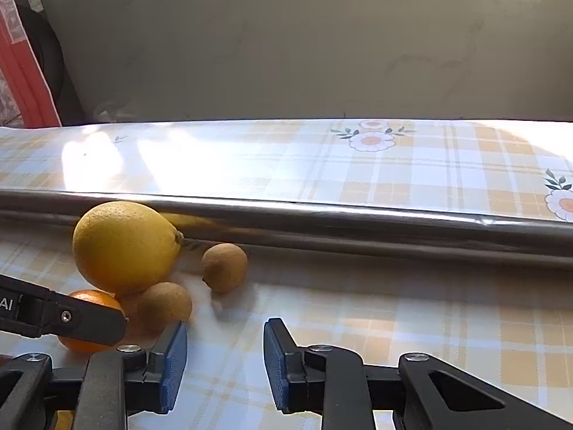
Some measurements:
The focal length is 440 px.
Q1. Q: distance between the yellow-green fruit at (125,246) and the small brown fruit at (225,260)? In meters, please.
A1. approx. 0.055 m

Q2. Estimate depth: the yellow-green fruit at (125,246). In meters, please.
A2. approx. 0.234 m

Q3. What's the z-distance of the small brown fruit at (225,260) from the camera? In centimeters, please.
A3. approx. 23.9 cm

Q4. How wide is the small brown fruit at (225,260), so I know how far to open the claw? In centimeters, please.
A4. approx. 2.5 cm

